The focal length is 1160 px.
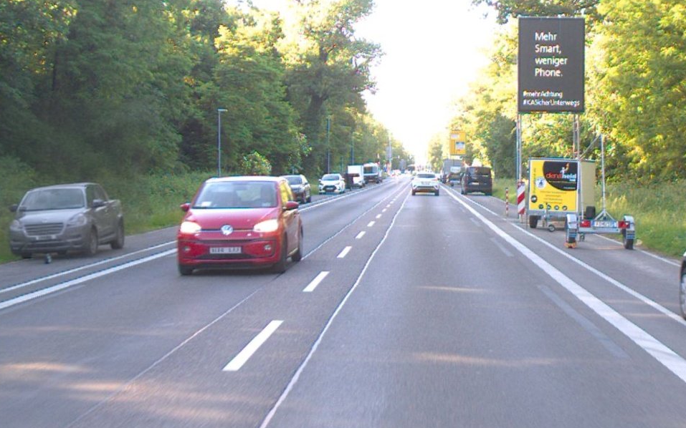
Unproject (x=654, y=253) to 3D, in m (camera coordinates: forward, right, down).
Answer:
(22.95, 6.28, 0.77)

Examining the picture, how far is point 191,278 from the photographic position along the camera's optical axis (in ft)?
56.6

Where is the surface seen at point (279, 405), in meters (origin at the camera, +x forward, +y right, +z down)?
(7.80, -0.42, 1.21)

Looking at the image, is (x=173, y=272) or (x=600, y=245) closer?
(x=173, y=272)

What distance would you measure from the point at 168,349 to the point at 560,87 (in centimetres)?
3040

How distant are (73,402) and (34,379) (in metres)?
1.13

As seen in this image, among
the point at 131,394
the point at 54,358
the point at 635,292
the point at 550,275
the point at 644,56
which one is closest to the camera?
the point at 131,394

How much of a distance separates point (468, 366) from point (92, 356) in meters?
3.13

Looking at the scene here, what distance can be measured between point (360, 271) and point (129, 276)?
3525 mm

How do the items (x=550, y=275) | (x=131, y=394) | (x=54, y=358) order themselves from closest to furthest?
(x=131, y=394) → (x=54, y=358) → (x=550, y=275)

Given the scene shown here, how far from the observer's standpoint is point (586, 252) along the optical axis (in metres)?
22.8

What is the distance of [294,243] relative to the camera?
18.9 m

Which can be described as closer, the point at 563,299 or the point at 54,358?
the point at 54,358

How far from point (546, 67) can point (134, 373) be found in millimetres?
31467

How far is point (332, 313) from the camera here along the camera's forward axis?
12.6m

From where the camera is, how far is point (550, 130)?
72320 millimetres

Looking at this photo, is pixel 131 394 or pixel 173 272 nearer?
pixel 131 394

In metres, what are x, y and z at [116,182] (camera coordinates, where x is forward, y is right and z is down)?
(24.04, -4.57, -0.62)

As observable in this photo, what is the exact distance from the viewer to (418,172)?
7625cm

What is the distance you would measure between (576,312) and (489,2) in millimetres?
44009

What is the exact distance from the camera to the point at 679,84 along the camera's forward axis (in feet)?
144

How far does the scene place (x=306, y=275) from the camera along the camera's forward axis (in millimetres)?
17102

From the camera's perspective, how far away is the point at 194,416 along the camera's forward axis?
24.4 ft
